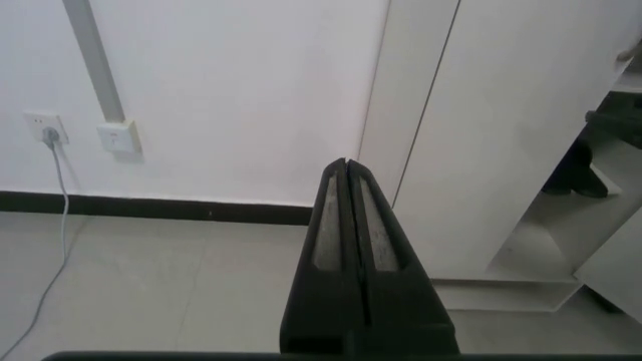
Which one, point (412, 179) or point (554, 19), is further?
point (412, 179)

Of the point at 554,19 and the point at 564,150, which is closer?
the point at 554,19

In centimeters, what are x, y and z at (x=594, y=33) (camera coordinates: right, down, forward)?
(36.4, -19.8, 42.5)

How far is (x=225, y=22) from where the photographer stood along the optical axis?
0.645 m

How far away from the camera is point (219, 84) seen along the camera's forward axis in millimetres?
710

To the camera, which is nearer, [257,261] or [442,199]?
[442,199]

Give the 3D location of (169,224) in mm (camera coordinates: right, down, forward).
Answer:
(-420, 114, 905)

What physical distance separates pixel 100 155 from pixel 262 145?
394 mm

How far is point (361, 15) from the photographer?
653mm

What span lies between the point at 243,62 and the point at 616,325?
119.6cm

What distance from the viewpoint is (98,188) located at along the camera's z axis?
842 millimetres

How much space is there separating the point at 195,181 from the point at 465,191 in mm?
646

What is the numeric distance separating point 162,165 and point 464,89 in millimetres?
707

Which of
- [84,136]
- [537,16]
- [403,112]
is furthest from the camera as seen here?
[84,136]

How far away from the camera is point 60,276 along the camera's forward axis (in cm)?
77.4

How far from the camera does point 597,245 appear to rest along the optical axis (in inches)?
28.95

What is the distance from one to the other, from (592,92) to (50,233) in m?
1.203

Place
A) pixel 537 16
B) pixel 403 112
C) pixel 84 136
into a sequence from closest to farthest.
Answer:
pixel 537 16 < pixel 403 112 < pixel 84 136

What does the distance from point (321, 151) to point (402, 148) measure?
0.314m

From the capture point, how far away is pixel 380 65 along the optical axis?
670 mm

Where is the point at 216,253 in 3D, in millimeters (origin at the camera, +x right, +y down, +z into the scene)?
(-275, 186, 866)

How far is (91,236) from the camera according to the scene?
853 millimetres

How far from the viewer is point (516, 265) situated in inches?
32.11
